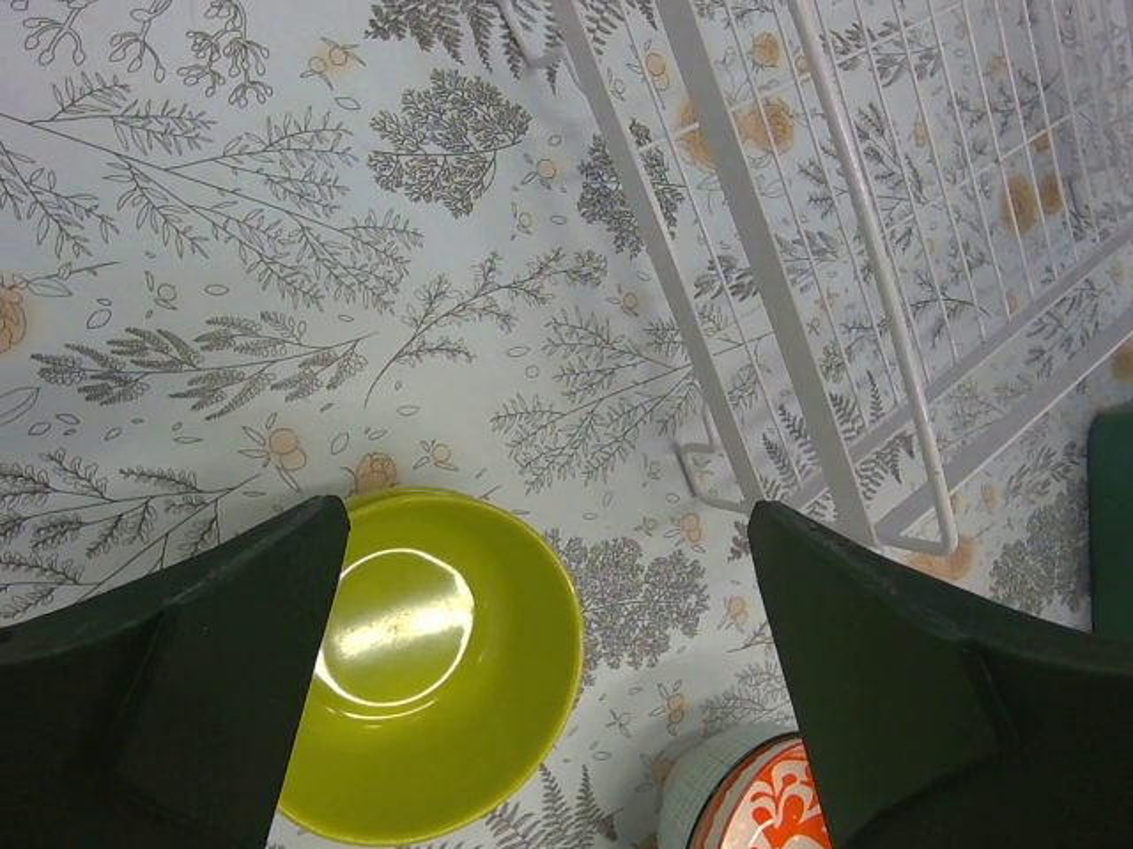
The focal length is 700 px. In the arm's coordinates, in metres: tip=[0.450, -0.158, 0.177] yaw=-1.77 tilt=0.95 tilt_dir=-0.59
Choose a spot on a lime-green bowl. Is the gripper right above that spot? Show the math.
Lime-green bowl: pixel (434, 690)
Going straight down, the gripper lands at: (428, 481)
Gap right in the picture ≈ 0.016 m
Gap up in the picture ≈ -0.085 m
Picture right, in the arm's axes = (cos(yaw), sin(yaw)) = (cos(-1.77), sin(-1.77)) = (-0.198, -0.980)
Picture up, in the arm's axes = (-sin(yaw), cos(yaw)) = (0.980, -0.198)
Move = gap right × picture right + gap up × picture up = 0.016 × (-0.198, -0.980) + (-0.085) × (0.980, -0.198) = (-0.086, 0.001) m
Goal = tip + move = (0.450, -0.158) + (-0.086, 0.001) = (0.364, -0.157) m
Distance to move = √((-0.086)² + 0.001²) = 0.086 m
Lined up (within 0.02 m)? 0.086 ≥ 0.02, so no
